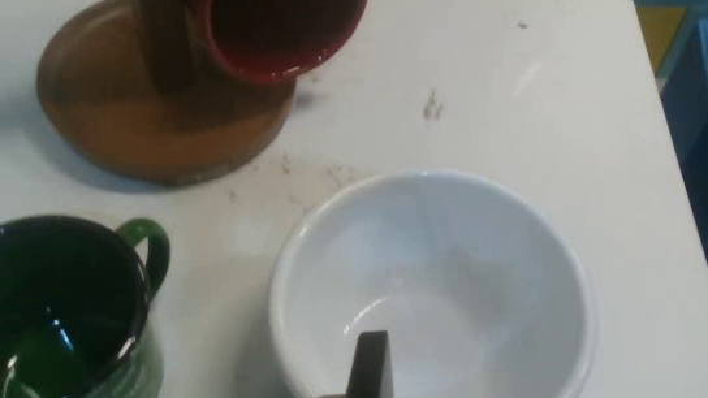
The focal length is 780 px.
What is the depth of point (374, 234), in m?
0.382
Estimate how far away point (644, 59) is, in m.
0.554
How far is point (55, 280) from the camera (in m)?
0.365
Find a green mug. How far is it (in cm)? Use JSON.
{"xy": [72, 341], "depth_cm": 38.3}
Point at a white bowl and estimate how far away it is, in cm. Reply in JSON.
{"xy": [435, 294], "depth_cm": 40.3}
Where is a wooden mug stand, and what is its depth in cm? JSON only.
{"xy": [156, 117], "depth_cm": 46.6}
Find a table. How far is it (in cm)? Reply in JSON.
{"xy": [519, 60], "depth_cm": 54.1}
